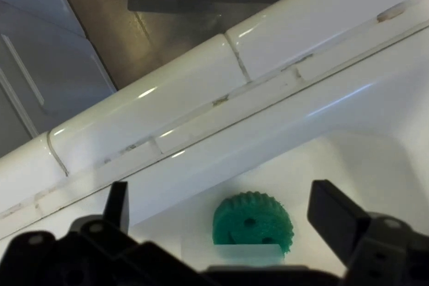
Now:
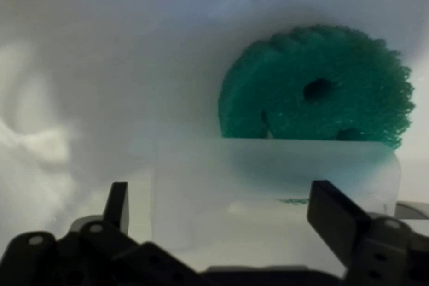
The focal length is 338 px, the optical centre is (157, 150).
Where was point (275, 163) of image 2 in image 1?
[235, 254]
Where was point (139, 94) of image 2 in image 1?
[176, 221]
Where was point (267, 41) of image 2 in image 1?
[230, 199]
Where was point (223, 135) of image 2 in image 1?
[214, 241]
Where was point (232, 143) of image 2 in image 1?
[216, 245]
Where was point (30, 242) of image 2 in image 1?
on the gripper
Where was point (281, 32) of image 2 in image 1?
[236, 195]
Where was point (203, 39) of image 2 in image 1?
[203, 199]
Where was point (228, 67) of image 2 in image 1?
[215, 209]
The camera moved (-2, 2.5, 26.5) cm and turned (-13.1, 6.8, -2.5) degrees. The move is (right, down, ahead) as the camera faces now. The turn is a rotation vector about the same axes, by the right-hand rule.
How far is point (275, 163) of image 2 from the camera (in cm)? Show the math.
Same point in image 1: (235, 254)
Lens distortion: small
With the camera's turn undone = (235, 254) rotated by (13.1, -6.8, 2.5) degrees = (188, 175)
Disparity in x = 188 - 275 = -87 px
Pixels from centre = 188 - 157 = 31 px
Depth = (focal length × move right - pixels from centre × move ahead) / disparity = (338 × (-2) - 31 × 26.5) / (-87) = (-676 - 821.5) / (-87) = -1497.5 / (-87) = 17.2 cm
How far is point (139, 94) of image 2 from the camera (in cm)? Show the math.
Same point in image 1: (176, 221)
Lens distortion: small
With the camera's turn undone = (176, 221) rotated by (13.1, -6.8, 2.5) degrees = (134, 143)
Disparity in y = 143 - 94 = 49 px
Pixels from centre = 143 - 150 = -7 px
Depth = (focal length × move down - pixels from centre × move ahead) / disparity = (338 × 2.5 - (-7) × 26.5) / 49 = (845 - (-185.5)) / 49 = 1030.5 / 49 = 21.0 cm
